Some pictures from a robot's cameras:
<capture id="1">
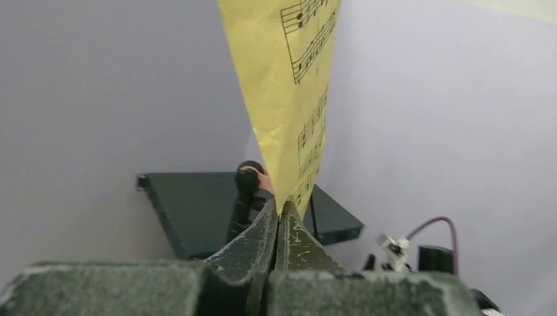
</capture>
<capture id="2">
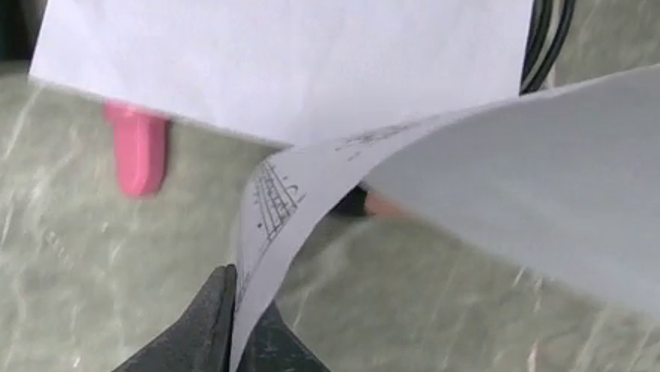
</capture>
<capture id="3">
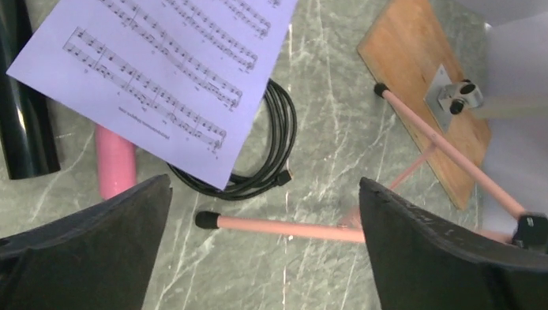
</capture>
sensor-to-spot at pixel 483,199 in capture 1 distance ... 76.9 cm
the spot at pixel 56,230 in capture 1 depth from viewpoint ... 69.3 cm
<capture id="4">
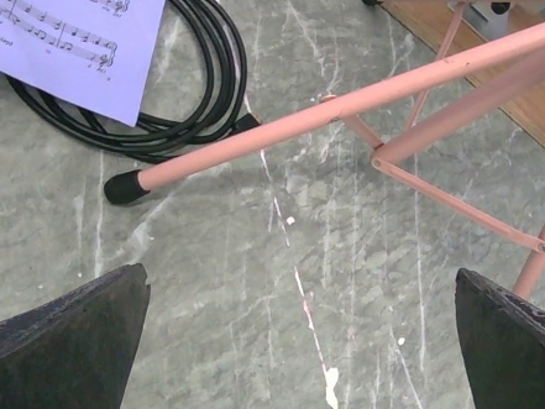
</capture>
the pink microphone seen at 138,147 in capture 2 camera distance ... 29.0 cm
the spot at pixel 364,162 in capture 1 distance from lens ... 91.3 cm
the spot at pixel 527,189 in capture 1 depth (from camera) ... 72.3 cm
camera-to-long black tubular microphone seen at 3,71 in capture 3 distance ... 25.2 cm
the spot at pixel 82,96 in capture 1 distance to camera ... 63.7 cm
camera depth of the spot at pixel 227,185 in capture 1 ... 80.6 cm
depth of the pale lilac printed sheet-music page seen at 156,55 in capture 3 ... 31.7 cm
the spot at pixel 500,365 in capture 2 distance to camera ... 35.3 cm
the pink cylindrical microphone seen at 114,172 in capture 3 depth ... 30.4 cm
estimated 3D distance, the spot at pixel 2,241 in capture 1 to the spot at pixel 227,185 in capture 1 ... 43.0 cm
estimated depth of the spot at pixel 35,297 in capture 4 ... 32.4 cm
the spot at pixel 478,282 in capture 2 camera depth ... 34.9 cm
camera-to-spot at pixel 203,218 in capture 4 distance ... 39.4 cm
